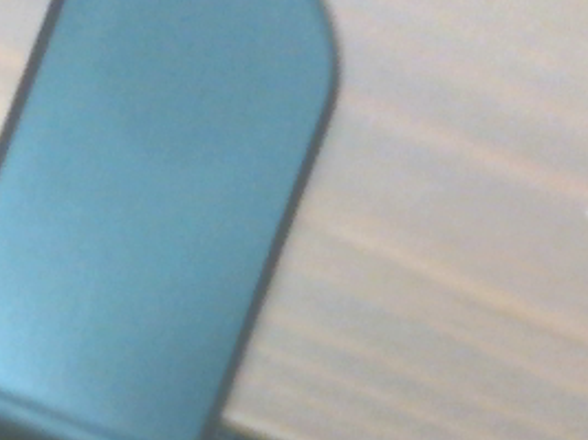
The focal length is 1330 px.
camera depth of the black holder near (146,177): 5.9 inches.
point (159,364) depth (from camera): 5.9 inches.
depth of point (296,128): 6.1 inches.
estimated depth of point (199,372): 5.9 inches.
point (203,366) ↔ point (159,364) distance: 0.2 inches.
